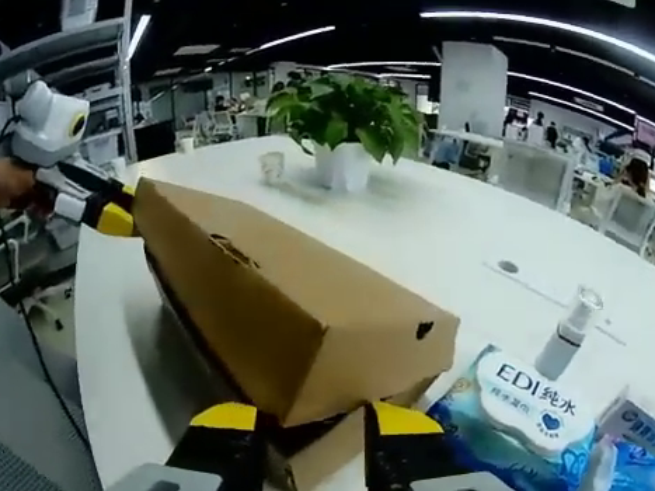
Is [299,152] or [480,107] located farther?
[480,107]

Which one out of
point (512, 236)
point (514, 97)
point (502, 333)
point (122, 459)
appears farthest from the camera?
point (514, 97)

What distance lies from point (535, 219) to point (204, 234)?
837 millimetres

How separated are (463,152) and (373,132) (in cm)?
409.6

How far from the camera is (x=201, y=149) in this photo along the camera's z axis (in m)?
1.453

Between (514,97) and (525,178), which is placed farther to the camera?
(514,97)

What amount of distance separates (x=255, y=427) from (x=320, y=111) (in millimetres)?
659

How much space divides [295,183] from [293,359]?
753 mm

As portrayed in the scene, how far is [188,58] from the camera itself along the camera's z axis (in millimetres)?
4876

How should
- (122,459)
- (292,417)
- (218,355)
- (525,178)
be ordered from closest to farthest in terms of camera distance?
(292,417) < (218,355) < (122,459) < (525,178)

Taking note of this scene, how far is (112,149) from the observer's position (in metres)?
1.657

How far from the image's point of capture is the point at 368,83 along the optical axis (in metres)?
0.598

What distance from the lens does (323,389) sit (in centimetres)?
8.8

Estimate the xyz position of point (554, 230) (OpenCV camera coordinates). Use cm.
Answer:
(60.0, -5.0, 61.5)

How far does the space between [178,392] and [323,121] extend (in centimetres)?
59.4

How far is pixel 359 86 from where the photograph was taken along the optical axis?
0.585 meters

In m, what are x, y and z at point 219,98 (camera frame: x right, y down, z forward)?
(-2.321, -3.262, 5.636)

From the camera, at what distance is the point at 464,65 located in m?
4.357

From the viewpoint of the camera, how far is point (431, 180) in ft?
2.977

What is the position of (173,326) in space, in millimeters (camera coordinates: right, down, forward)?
(-178, 91, 300)

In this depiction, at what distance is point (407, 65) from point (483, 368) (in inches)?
260.64

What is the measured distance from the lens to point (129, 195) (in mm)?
277

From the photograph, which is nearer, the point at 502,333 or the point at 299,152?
the point at 502,333
